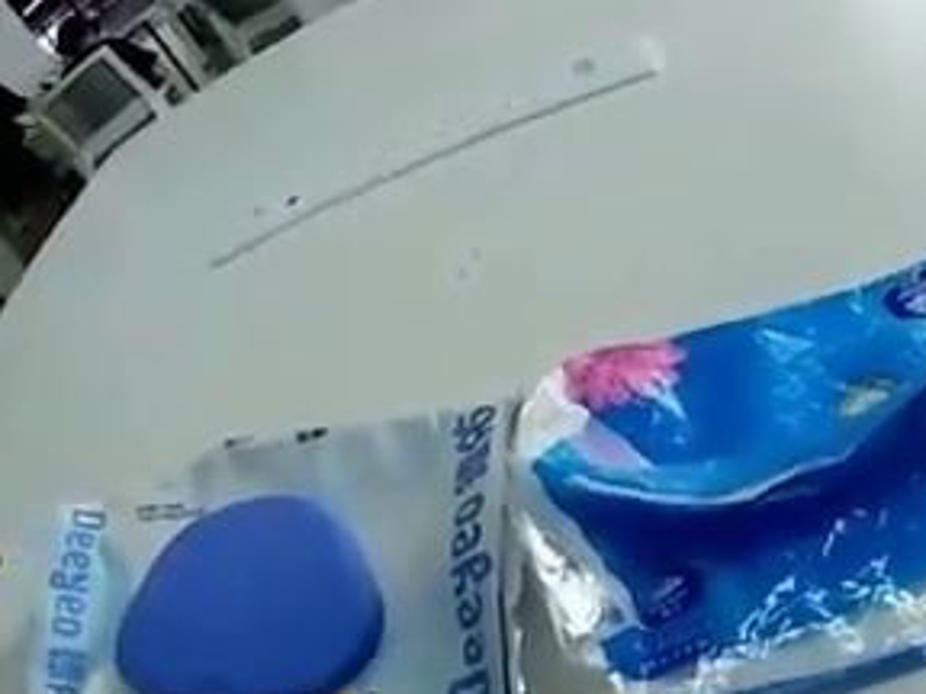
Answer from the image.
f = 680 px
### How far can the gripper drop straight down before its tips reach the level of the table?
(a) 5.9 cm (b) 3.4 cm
(b)

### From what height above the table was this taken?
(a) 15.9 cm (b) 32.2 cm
(a)

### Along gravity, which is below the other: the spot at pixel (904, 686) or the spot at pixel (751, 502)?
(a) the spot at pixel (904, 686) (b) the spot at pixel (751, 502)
(a)

